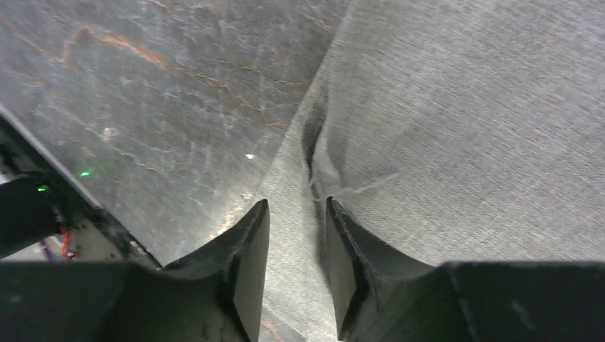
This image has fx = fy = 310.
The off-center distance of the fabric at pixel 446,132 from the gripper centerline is 2.6 in right.
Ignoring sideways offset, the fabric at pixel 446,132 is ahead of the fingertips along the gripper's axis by 0.7 in.
